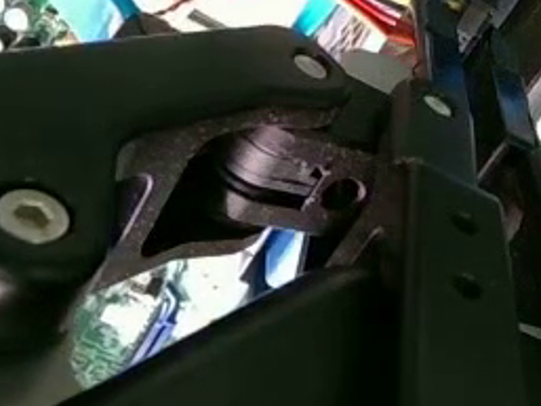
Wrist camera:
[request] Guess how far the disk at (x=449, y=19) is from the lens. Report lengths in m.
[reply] 0.14 metres
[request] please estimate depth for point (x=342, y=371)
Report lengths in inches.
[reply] 3 inches
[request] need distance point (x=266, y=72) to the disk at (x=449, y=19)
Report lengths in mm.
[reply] 53 millimetres
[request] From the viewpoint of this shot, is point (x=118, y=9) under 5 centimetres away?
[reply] No
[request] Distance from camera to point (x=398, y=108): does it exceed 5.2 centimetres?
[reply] Yes
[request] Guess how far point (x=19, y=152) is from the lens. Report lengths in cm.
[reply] 8 centimetres
